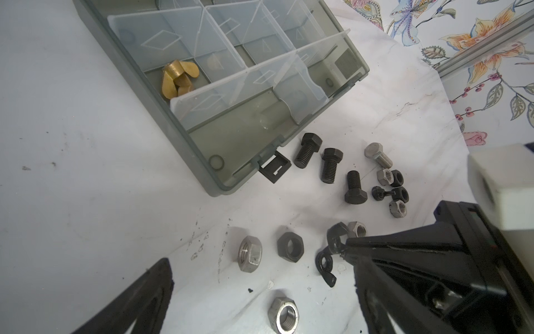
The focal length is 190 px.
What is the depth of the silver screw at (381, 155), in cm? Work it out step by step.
Actual size ≈ 4.8 cm
Edges: (367, 146), (392, 162)
Size in pixels = sqrt((392 - 367)^2 + (162 - 146)^2) = 30 px
Depth = focal length * actual size / size in pixels = 190 * 4.8 / 30 = 30.4 cm
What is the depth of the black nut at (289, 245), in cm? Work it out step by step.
Actual size ≈ 2.7 cm
Edges: (278, 240), (303, 252)
Size in pixels = sqrt((303 - 278)^2 + (252 - 240)^2) = 28 px
Depth = focal length * actual size / size in pixels = 190 * 2.7 / 28 = 18.3 cm
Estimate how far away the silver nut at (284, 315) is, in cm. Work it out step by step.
Actual size ≈ 2.7 cm
Edges: (267, 315), (298, 315)
Size in pixels = 298 - 267 = 31 px
Depth = focal length * actual size / size in pixels = 190 * 2.7 / 31 = 16.5 cm
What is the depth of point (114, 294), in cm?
12.6
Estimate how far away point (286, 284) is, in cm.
18.3
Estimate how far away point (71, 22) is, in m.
0.162
